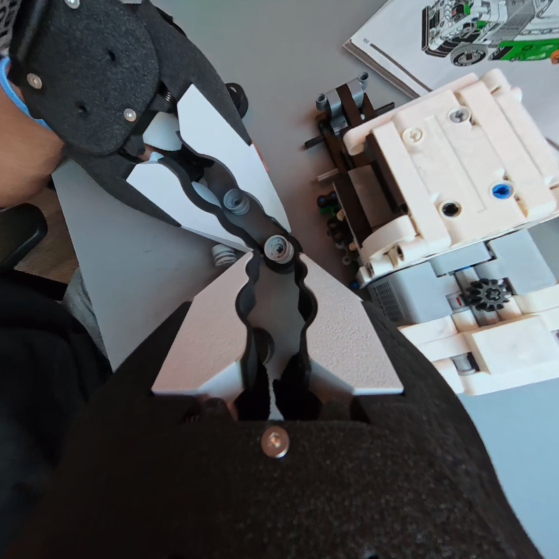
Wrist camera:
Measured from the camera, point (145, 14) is 11 cm away.
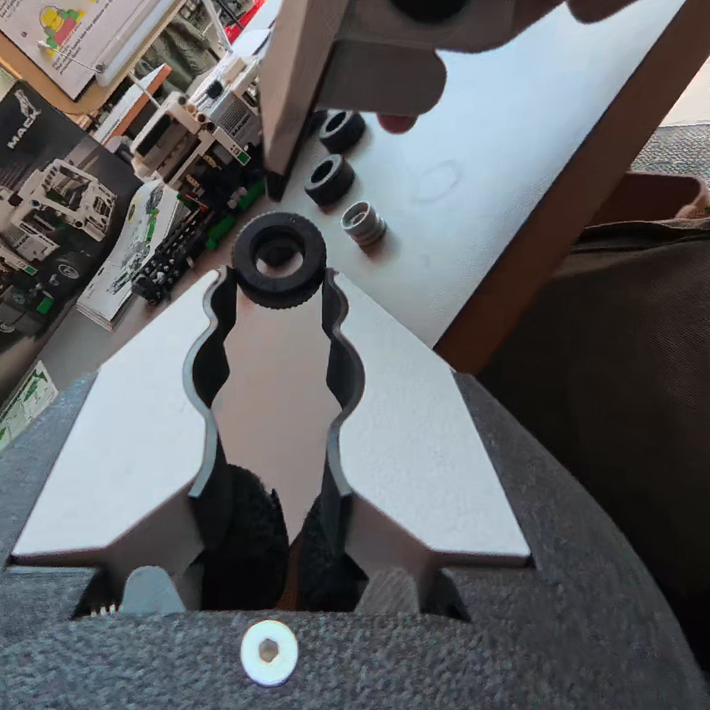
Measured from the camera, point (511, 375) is 32 cm away.
